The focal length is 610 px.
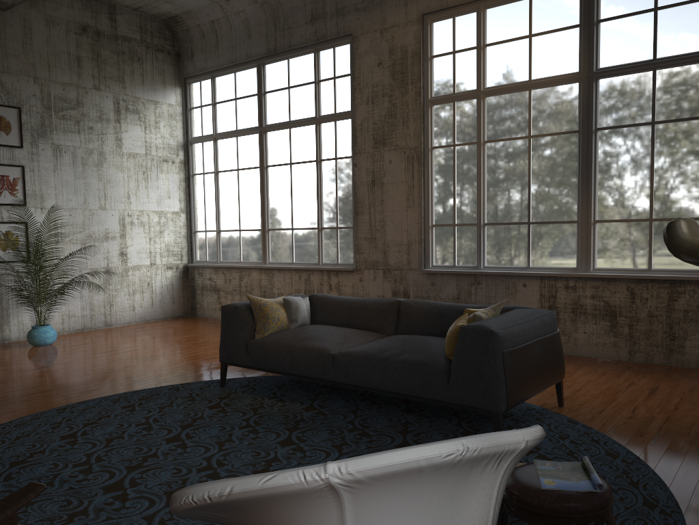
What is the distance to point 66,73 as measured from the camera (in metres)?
9.28

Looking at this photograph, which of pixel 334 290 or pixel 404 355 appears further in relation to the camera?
pixel 334 290

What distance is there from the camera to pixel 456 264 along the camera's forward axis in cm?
804

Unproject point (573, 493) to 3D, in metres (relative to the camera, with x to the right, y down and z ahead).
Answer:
(0.85, 0.80, 2.30)

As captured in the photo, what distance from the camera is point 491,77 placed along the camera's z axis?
7559 mm

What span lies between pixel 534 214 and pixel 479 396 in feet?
12.6

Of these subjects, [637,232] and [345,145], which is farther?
[345,145]

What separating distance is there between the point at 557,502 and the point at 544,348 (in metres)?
2.50

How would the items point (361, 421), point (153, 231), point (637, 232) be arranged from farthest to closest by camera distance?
point (153, 231), point (637, 232), point (361, 421)

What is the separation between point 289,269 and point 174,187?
9.60 feet

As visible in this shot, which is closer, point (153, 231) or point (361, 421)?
point (361, 421)

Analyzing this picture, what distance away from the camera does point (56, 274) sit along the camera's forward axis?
329 inches

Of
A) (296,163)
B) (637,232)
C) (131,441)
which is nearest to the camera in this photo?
(131,441)

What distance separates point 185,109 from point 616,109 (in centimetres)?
746

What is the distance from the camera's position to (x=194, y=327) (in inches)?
390

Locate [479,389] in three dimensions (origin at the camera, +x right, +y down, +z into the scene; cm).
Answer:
(89, 73, 413)

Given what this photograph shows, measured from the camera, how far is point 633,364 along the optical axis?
6.61 m

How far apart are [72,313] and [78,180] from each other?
2.08m

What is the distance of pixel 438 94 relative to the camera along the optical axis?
8012mm

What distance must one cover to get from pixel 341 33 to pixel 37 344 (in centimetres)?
613

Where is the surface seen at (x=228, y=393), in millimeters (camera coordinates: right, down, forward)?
(-1138, 1044, 5681)

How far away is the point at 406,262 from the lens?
8411 mm

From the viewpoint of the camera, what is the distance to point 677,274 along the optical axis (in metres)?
6.45
